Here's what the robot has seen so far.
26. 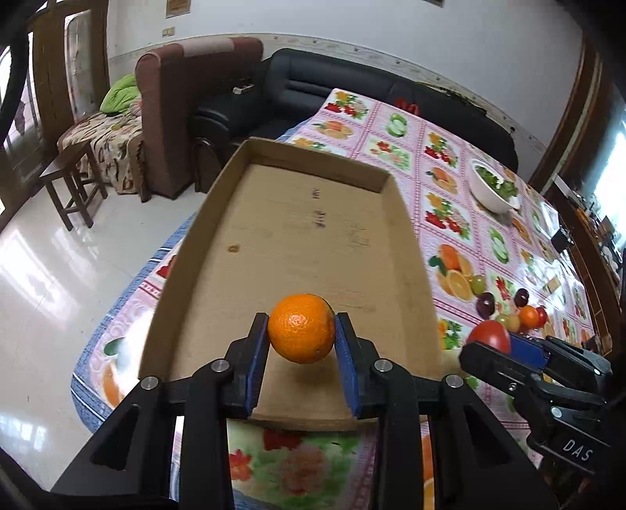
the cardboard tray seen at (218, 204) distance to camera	0.24 metres
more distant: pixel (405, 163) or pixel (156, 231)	pixel (156, 231)
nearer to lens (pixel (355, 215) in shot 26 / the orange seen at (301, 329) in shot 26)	the orange seen at (301, 329) in shot 26
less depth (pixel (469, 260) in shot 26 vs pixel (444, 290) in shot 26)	pixel (444, 290) in shot 26
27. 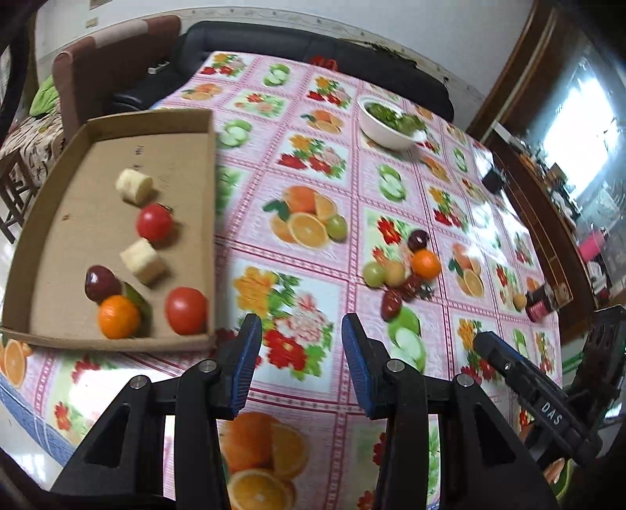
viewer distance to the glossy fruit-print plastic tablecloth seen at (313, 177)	0.30 metres
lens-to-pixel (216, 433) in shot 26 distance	0.05 metres
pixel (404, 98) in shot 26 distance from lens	1.12 metres
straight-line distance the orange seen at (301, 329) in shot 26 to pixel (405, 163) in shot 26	0.43 metres
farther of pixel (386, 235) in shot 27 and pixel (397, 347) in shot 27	pixel (386, 235) in shot 27
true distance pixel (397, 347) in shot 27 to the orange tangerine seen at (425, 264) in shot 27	0.09 metres
